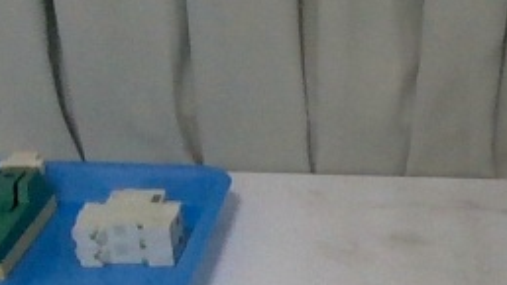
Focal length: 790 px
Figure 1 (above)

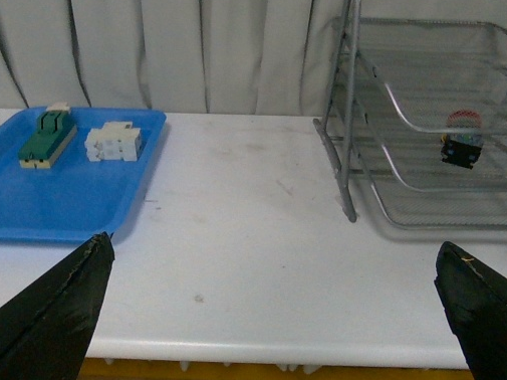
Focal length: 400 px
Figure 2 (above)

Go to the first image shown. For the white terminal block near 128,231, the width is 0.085 m.
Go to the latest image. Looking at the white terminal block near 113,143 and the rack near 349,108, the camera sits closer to the rack.
